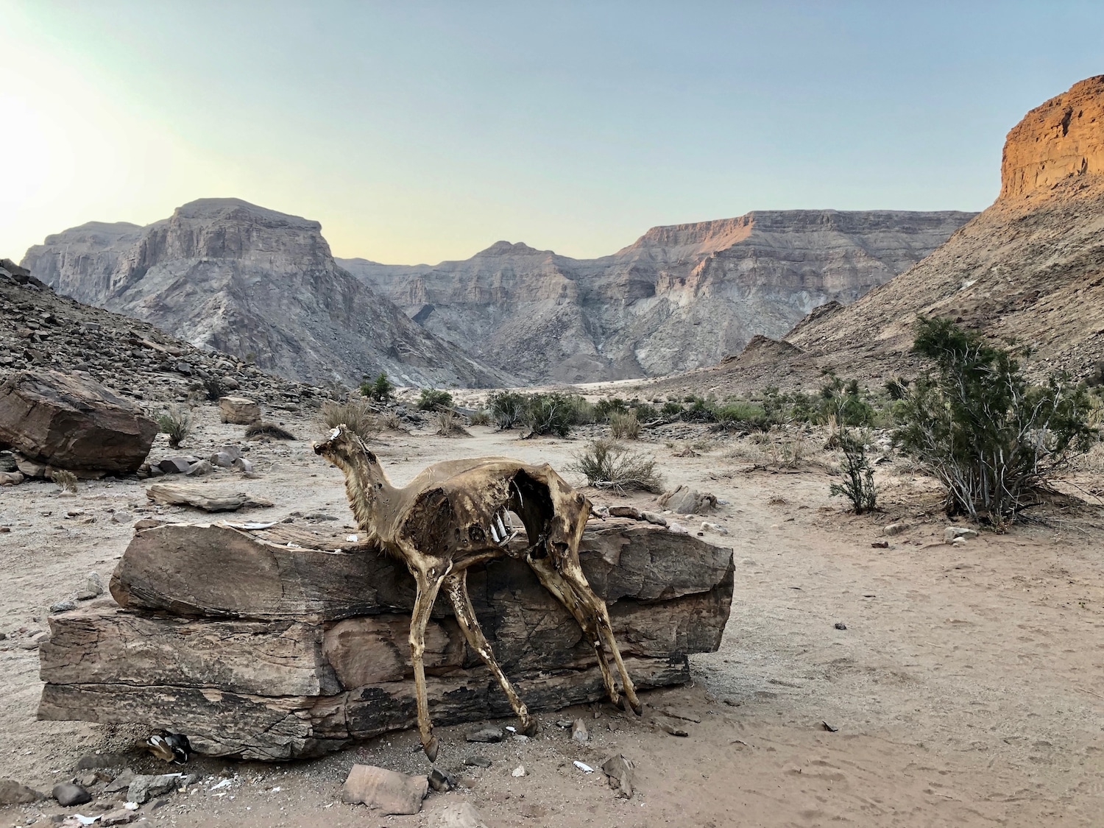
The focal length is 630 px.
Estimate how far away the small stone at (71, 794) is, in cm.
292.4
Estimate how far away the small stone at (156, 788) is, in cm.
298.6
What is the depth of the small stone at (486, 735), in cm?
349.4
